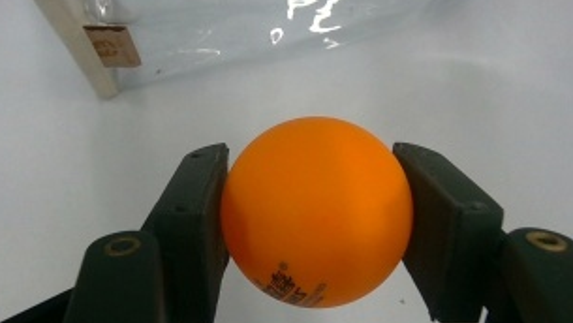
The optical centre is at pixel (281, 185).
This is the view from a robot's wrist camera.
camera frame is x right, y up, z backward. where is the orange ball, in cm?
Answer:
(0.7, -0.5, -7.9)
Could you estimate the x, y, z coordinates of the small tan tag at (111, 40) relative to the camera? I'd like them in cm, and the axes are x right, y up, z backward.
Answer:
(-7.4, 6.4, -17.8)
